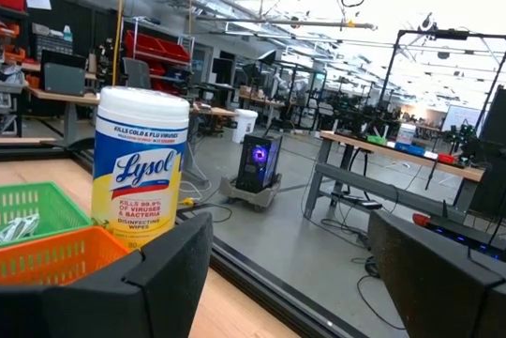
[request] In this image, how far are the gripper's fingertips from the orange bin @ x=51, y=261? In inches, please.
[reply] 12.5
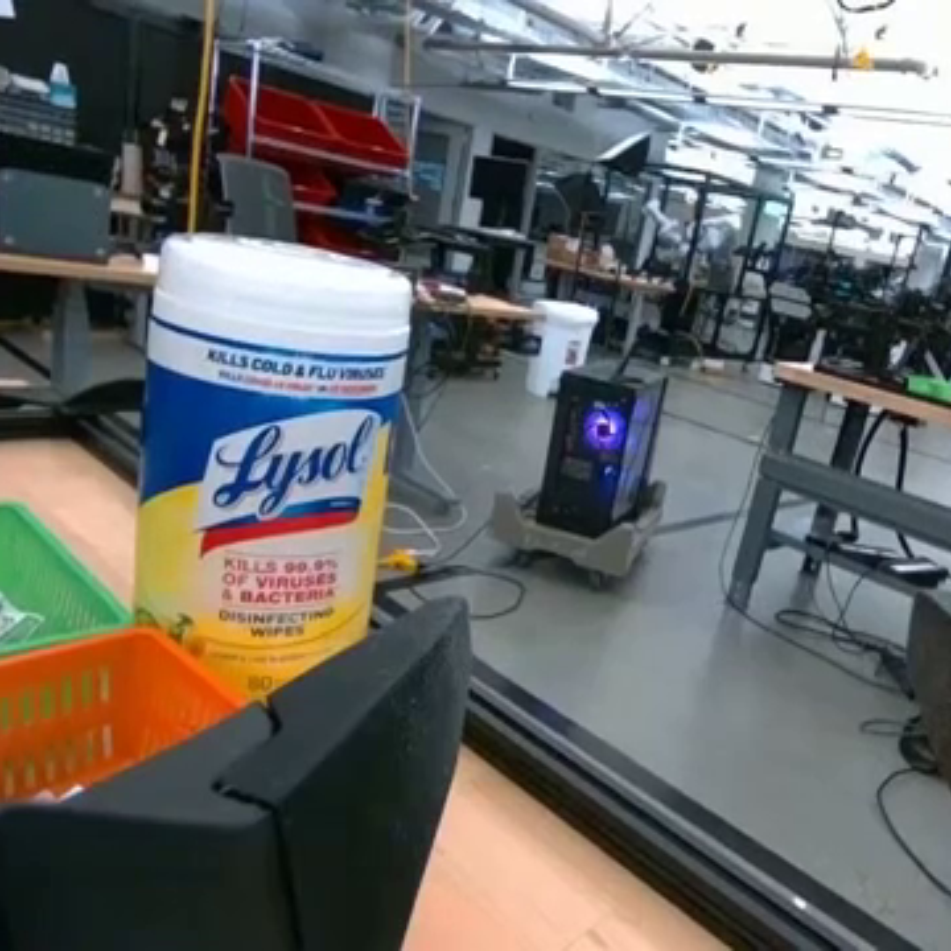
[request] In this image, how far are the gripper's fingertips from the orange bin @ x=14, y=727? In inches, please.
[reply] 12.5
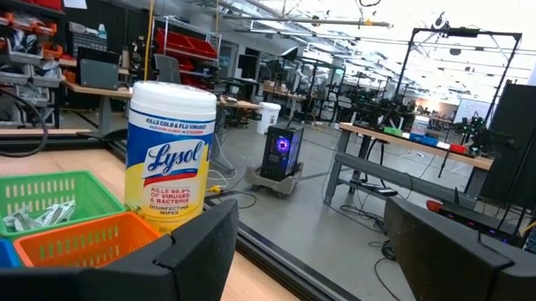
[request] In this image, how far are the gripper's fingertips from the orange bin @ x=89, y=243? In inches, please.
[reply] 12.5
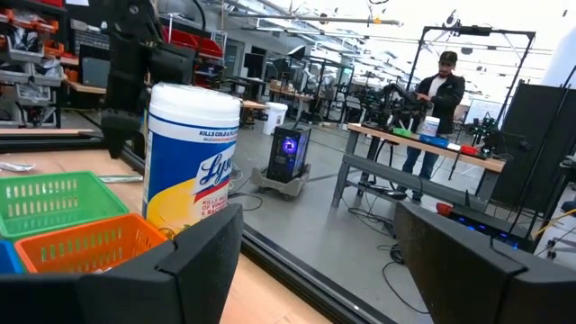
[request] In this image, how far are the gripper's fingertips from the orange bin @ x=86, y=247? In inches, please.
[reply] 12.4
